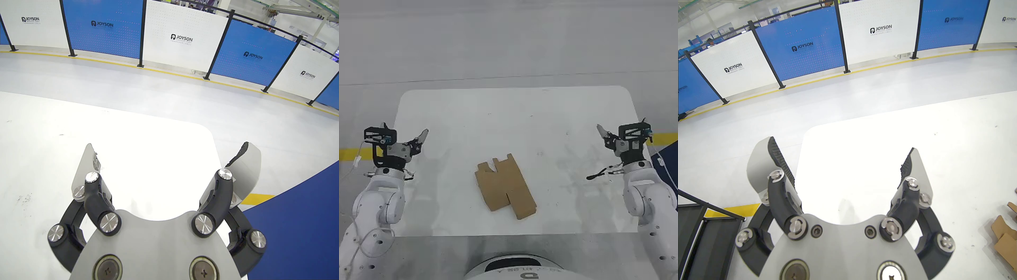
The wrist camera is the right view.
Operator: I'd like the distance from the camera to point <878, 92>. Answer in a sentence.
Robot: The range from the camera to point <878, 92> is 188.5 centimetres.
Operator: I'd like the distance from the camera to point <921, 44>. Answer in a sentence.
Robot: The range from the camera to point <921, 44> is 237.6 centimetres.
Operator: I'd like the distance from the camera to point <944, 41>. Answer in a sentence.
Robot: The range from the camera to point <944, 41> is 234.2 centimetres.
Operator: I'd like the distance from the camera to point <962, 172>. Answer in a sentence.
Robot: The range from the camera to point <962, 172> is 25.9 centimetres.
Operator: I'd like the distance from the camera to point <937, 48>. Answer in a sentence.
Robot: The range from the camera to point <937, 48> is 242.4 centimetres.
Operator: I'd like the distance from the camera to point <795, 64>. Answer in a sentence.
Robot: The range from the camera to point <795, 64> is 241.7 centimetres.
